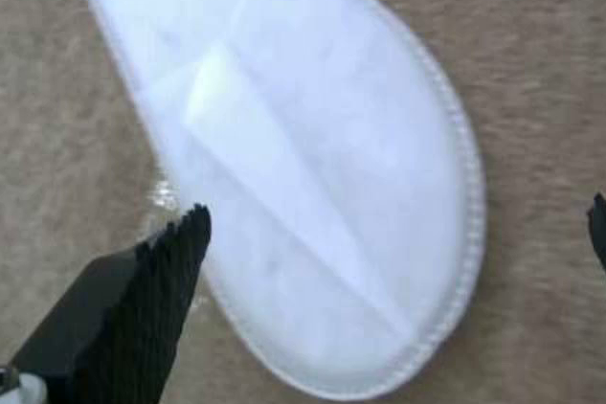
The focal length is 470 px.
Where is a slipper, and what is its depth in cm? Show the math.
Location: (306, 155)
Edges: (161, 167), (427, 50)
Span in the image = √((427 − 161)² + (167 − 50)²) = 291 px
Actual span ≈ 11.9 cm
Distance from the camera = focal length × actual span ÷ span in the image = 470 × 11.9 ÷ 291 = 19.2 cm
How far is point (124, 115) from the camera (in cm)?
21.9
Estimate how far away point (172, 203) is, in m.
0.201
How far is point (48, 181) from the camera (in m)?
0.227
